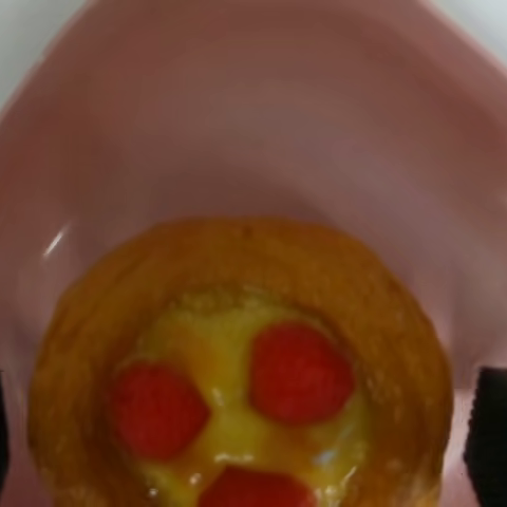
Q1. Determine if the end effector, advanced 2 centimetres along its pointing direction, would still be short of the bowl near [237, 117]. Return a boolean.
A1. true

